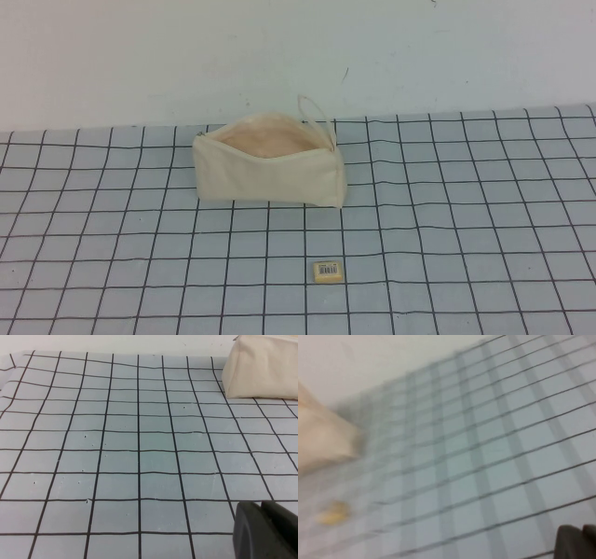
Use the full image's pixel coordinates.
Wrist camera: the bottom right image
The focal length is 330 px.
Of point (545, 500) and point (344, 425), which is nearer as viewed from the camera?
point (545, 500)

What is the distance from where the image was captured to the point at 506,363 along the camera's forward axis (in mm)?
531

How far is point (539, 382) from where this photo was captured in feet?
1.51

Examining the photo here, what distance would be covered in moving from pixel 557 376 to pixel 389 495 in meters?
0.28

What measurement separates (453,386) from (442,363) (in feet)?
0.30

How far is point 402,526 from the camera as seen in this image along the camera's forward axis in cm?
39.7

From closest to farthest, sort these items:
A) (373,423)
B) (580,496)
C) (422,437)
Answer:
(580,496)
(422,437)
(373,423)

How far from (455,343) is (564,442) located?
1.014 ft

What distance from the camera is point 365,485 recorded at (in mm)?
484

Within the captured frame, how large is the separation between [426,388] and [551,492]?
0.33 metres

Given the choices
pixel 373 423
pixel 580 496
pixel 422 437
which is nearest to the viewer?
pixel 580 496

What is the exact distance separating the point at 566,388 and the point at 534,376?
5.8 cm

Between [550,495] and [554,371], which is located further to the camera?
[554,371]

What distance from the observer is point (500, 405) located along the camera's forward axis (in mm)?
464

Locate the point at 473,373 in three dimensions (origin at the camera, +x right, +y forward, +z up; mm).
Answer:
(44, 552, 122)

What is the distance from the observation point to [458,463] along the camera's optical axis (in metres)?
0.42

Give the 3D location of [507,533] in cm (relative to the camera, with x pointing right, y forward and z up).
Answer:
(6.0, 32.5, -8.6)

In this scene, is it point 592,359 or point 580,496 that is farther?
point 592,359

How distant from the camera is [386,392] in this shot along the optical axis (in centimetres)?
64.7

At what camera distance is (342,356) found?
589mm

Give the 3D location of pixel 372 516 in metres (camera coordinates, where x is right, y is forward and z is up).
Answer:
(-0.100, 0.435, -0.092)

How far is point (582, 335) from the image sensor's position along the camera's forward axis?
19.39 inches

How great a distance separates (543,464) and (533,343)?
25.5 centimetres
